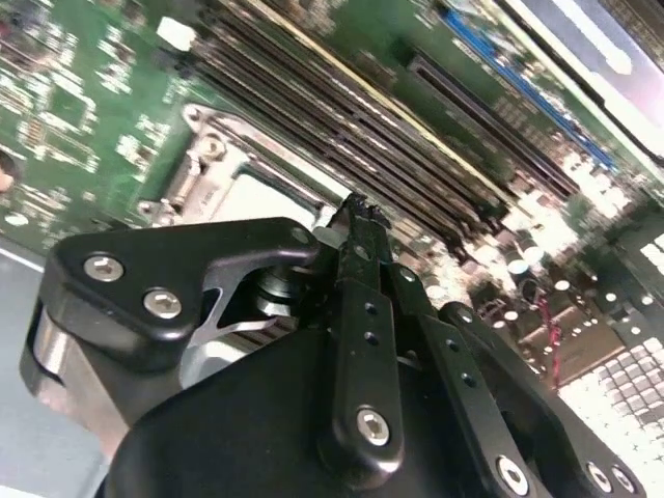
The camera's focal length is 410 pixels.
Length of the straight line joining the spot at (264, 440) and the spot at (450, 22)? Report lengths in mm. 141 mm
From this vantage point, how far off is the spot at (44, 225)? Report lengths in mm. 206 mm
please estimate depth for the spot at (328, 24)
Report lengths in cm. 14.7 cm
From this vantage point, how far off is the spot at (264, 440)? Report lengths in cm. 6.0 cm
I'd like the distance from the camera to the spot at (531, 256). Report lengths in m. 0.191 m
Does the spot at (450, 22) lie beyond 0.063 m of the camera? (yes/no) yes
